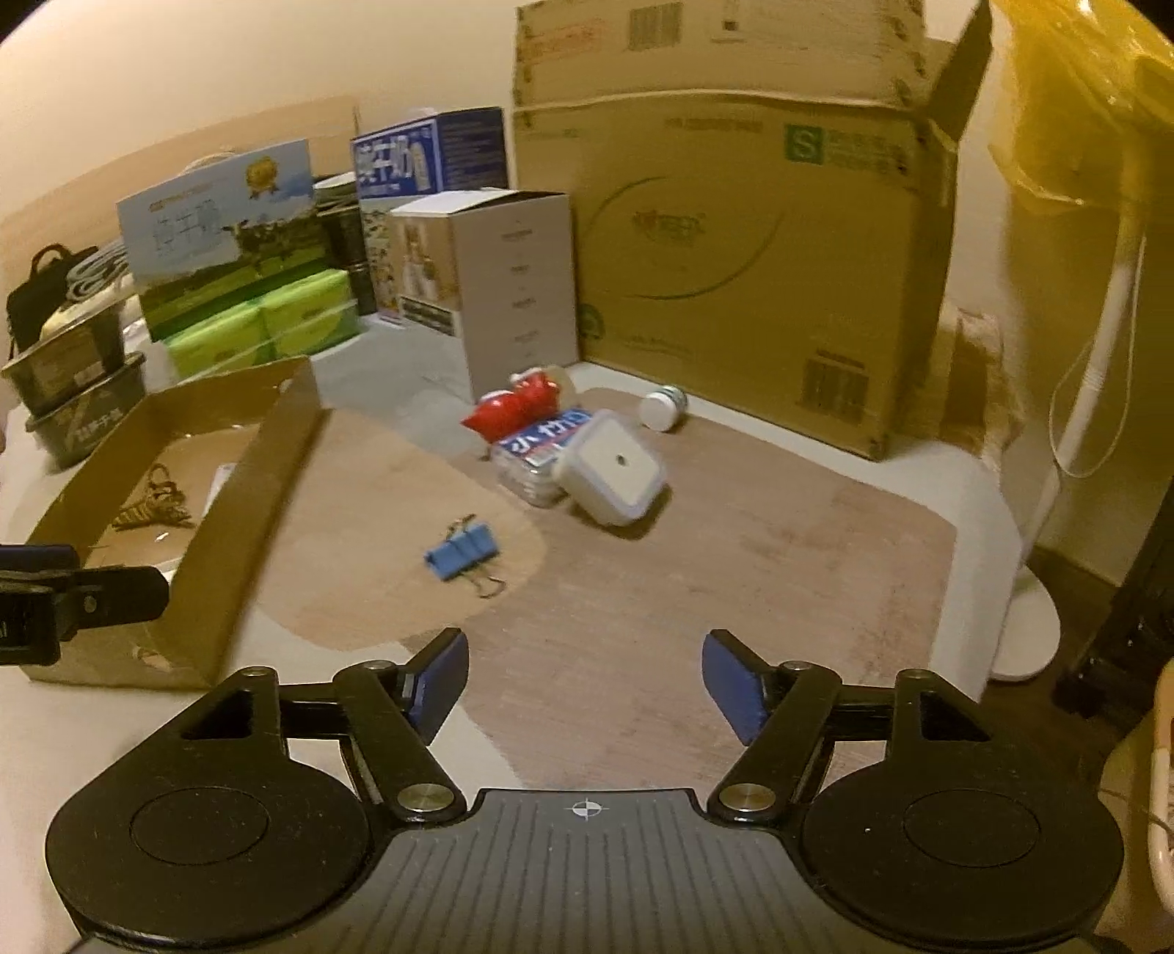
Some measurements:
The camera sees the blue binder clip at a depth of 324 mm.
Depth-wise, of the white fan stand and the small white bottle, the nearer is the small white bottle.
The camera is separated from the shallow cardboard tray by 287 mm.
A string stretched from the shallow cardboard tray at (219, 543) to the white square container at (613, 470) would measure 255 mm.
